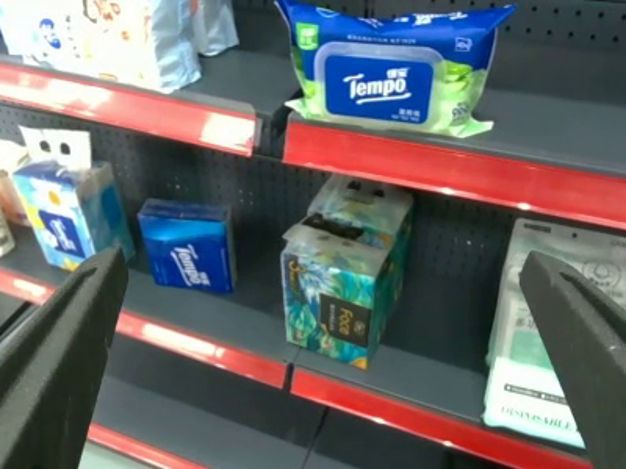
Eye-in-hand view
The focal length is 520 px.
farther from lens, the green box located at (345, 274) or the wipes pack: green box
nearer item, the blue box located at (187, 247) vs the pouch: pouch
true width of the blue box located at (187, 247) (cm): 14.5
